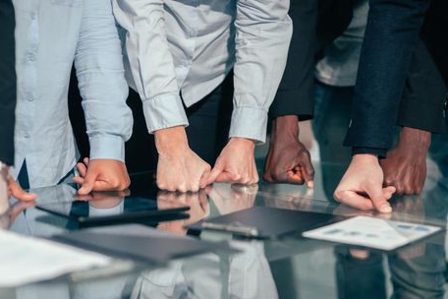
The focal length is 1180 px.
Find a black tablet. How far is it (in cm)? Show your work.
Location: (115, 210)
Endpoints: (36, 207), (188, 209)
Size in the image = sqrt((188 - 36)^2 + (209 - 207)^2) = 152 px
Physical size: about 24.5 cm
Distance = focal length * physical size / size in the image = 1180 * 24.5 / 152 = 190.2 cm
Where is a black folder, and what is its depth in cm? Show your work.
Location: (141, 244)
Endpoints: (51, 238), (236, 250)
Size in the image = sqrt((236 - 51)^2 + (250 - 238)^2) = 185 px
Physical size: about 26.1 cm
Distance = focal length * physical size / size in the image = 1180 * 26.1 / 185 = 166.5 cm
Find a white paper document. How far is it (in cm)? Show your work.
Location: (372, 232)
Endpoints: (303, 233), (439, 230)
Size in the image = sqrt((439 - 303)^2 + (233 - 230)^2) = 136 px
Physical size: about 21.0 cm
Distance = focal length * physical size / size in the image = 1180 * 21.0 / 136 = 182.2 cm
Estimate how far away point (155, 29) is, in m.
2.40
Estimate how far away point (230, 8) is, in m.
2.57
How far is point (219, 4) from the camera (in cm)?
255.7
